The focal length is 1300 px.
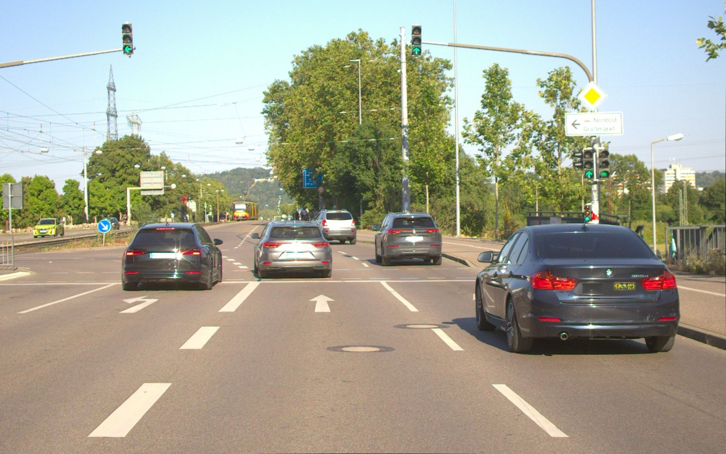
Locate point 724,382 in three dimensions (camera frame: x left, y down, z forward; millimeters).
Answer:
(-3389, 1480, 12058)

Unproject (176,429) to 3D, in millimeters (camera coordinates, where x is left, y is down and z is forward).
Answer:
(1341, 1499, 9431)

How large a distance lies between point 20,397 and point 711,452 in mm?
5741

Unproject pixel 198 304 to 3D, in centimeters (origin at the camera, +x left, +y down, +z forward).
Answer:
(290, 145, 2311)

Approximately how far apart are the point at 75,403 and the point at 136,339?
561cm

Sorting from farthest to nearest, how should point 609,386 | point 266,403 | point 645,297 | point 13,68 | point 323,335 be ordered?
point 13,68 → point 323,335 → point 645,297 → point 609,386 → point 266,403

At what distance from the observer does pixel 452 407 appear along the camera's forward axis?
1046 centimetres

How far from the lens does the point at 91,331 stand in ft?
56.4

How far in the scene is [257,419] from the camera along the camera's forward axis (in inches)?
388

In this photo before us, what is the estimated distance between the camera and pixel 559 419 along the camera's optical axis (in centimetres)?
983

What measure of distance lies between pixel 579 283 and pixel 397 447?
4883mm

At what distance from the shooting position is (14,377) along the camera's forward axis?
40.8ft

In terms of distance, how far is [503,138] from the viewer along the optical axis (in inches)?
2410

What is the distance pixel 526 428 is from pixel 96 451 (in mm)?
3059

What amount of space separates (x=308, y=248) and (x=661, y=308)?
1849cm

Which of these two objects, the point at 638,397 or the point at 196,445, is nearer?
the point at 196,445

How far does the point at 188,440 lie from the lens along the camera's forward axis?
29.2 ft

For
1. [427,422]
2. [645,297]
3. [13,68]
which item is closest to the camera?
[427,422]

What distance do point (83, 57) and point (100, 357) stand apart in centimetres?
2153

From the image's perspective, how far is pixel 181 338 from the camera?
53.5ft

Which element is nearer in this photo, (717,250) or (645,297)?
(645,297)

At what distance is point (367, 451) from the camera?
841 centimetres
